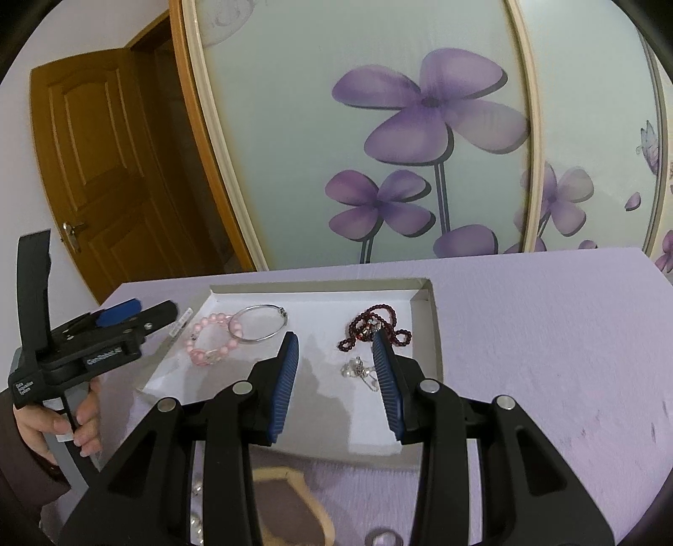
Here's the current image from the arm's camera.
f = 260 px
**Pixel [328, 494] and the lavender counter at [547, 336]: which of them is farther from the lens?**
The lavender counter at [547, 336].

